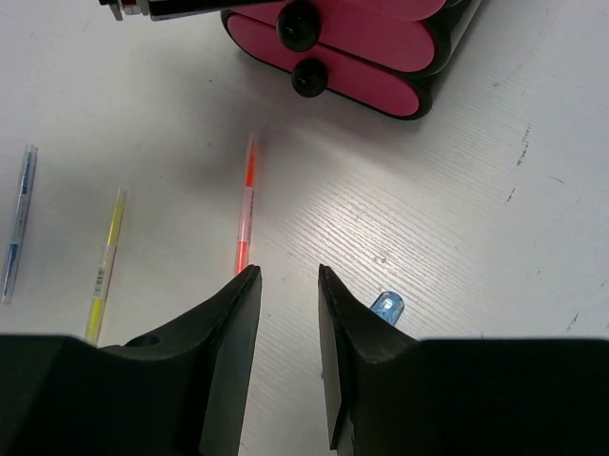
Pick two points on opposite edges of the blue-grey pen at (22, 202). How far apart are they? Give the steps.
Real size ≈ 15.4 cm
Edge pixels: (6, 303), (32, 146)
Size in pixels = √((32 − 6)² + (303 − 146)²) = 159 px
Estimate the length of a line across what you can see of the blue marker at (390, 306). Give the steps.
Real size ≈ 2.1 cm
Edge pixels: (378, 297), (401, 314)
Size in pixels = √((401 − 378)² + (314 − 297)²) = 29 px
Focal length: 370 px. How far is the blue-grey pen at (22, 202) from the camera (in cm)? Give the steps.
Depth = focal length × real size / size in pixels = 370 × 15.4 / 159 = 35.8 cm
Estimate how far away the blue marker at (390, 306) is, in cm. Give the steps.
Depth = focal length × real size / size in pixels = 370 × 2.1 / 29 = 26.8 cm
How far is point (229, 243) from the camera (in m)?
0.318
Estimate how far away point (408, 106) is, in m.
0.294
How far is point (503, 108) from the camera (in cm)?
31.4
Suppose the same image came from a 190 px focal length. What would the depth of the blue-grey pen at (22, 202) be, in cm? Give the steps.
Depth = focal length × real size / size in pixels = 190 × 15.4 / 159 = 18.4 cm
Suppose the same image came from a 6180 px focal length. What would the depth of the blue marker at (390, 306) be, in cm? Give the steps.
Depth = focal length × real size / size in pixels = 6180 × 2.1 / 29 = 447.5 cm
